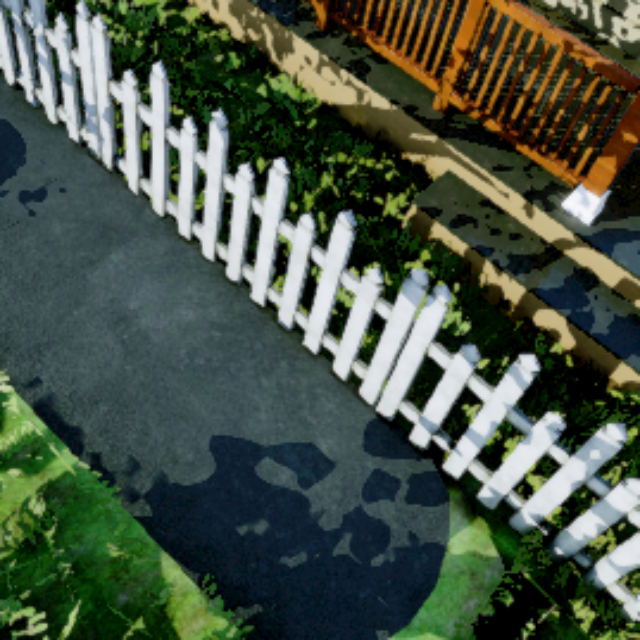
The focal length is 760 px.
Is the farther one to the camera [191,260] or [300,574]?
[191,260]

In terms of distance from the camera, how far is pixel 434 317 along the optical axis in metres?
3.33

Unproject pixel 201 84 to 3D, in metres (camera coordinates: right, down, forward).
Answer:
(-0.80, -1.64, 5.14)

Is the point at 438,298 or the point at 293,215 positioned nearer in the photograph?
the point at 438,298

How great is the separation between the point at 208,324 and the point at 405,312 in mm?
1283

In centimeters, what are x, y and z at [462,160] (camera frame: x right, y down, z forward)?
(91, -102, 463)

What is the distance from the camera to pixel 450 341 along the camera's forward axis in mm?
4471

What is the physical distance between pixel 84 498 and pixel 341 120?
2884 millimetres

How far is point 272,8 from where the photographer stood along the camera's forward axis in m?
5.05

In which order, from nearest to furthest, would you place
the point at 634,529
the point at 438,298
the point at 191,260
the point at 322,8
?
the point at 438,298 → the point at 634,529 → the point at 191,260 → the point at 322,8

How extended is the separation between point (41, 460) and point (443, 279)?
2.40 meters

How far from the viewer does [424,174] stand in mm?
4939

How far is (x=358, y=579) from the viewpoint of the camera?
3.74 m

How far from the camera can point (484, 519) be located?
3.97 m

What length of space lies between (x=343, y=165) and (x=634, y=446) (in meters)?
2.46

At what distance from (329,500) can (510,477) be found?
89 centimetres

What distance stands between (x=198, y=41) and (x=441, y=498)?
3.48 meters

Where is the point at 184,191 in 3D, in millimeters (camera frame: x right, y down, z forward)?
(-726, -731, 4207)

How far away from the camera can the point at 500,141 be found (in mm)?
4676

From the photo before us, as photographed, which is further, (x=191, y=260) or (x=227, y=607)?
(x=191, y=260)

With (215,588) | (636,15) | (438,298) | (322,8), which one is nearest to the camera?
(438,298)

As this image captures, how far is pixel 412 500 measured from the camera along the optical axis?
397 cm

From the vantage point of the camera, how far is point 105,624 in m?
3.51
